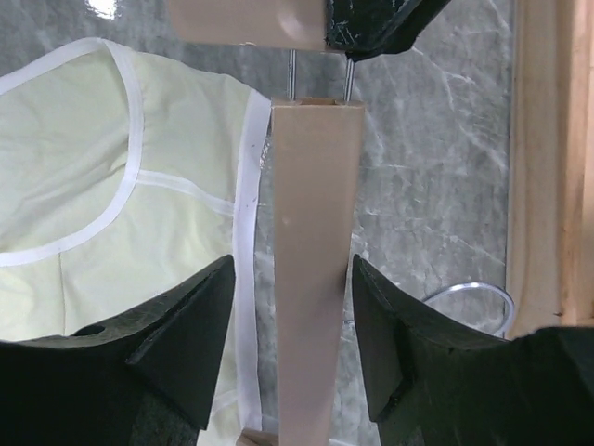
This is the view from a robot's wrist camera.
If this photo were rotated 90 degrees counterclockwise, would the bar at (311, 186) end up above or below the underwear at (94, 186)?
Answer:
above
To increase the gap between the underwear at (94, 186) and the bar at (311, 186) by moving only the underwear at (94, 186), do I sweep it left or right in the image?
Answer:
left
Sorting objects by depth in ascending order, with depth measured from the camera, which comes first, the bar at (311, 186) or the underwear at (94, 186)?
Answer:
the bar
